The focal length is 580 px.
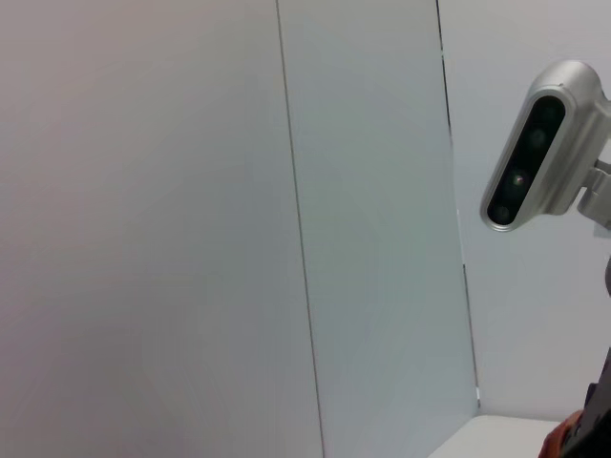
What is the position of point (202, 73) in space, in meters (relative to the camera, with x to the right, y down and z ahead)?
(-0.076, -0.125, 0.460)

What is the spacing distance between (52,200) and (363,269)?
369 millimetres

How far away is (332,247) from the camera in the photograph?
0.59 m

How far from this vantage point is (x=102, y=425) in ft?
1.18

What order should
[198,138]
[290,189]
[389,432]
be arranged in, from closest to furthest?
[198,138] → [290,189] → [389,432]

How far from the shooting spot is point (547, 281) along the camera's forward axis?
83.7cm

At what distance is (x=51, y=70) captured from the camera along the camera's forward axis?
35.4cm

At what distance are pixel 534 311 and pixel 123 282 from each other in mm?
658

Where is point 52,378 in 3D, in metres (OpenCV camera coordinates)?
(-0.142, 0.084, 0.337)

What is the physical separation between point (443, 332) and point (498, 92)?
35.3cm

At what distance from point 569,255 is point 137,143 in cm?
64.9

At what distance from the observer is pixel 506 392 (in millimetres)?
875

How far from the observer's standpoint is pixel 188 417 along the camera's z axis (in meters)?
0.41

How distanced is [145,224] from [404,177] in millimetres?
426

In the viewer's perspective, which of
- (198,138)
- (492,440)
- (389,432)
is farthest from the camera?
(492,440)

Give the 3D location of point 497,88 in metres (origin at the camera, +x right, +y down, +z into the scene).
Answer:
(0.284, -0.206, 0.839)

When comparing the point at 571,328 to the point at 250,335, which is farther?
the point at 571,328

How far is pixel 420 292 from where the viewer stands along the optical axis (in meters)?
0.76

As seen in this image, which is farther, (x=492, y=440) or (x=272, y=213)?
(x=492, y=440)

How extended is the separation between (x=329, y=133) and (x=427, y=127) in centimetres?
26.0

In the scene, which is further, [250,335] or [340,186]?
[340,186]

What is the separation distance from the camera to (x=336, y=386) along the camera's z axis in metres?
0.57

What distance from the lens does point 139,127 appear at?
404 millimetres
